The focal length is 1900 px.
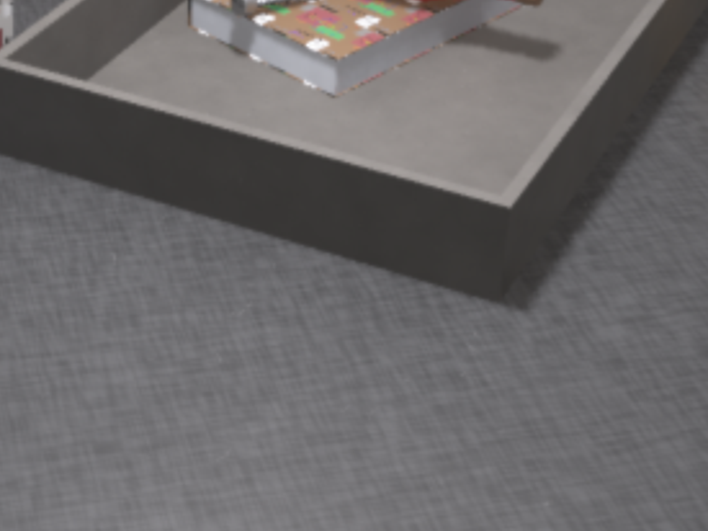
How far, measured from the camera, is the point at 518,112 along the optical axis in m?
1.470

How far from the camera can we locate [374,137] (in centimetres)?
142.6

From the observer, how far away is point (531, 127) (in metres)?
1.451

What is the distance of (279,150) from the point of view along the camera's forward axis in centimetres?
127.3

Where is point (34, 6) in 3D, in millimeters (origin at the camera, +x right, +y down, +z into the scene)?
(-270, -219, 1584)

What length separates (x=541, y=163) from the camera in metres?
1.266

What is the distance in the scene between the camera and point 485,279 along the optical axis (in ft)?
4.119

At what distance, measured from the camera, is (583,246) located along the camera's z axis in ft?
4.345

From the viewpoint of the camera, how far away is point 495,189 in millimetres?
1374

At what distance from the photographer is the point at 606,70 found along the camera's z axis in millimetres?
1380
